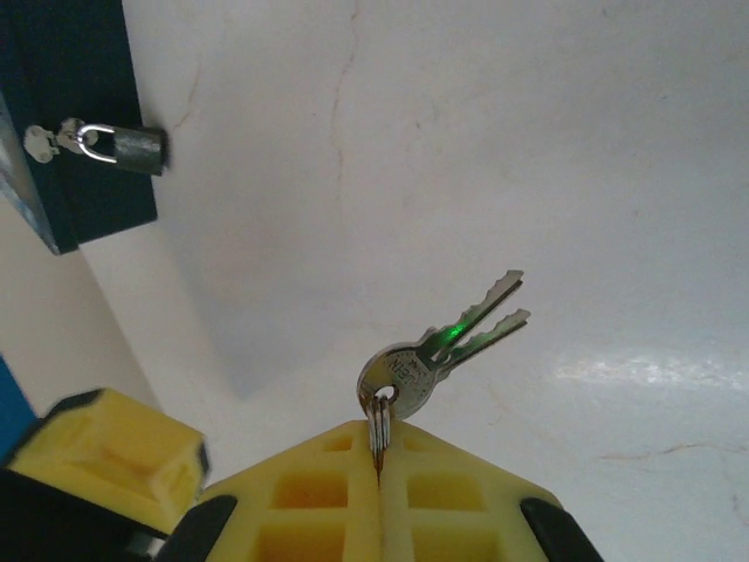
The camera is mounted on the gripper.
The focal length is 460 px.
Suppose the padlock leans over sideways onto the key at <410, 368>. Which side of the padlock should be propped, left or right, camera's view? Right.
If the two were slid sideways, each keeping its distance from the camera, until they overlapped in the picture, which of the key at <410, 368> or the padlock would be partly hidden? The padlock.
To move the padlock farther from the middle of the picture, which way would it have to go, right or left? Left.
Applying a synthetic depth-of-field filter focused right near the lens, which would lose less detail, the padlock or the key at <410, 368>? The key.
